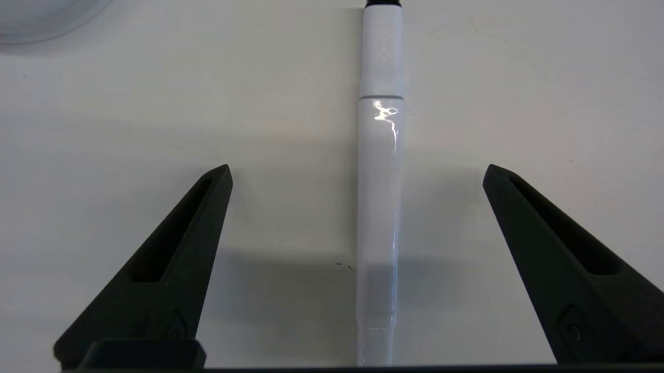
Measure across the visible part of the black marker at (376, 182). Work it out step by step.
Actual size: about 1.7 cm
Opposite edges: (357, 182), (401, 182)
Size in pixels = 401 - 357 = 44 px
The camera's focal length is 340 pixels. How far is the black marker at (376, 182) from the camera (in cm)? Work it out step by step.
Depth = focal length * actual size / size in pixels = 340 * 1.7 / 44 = 13.1 cm
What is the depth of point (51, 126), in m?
0.13
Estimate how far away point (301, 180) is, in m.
0.14
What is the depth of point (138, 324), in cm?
6.3
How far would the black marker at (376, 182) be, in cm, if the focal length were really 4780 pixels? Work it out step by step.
Depth = focal length * actual size / size in pixels = 4780 * 1.7 / 44 = 184.7 cm
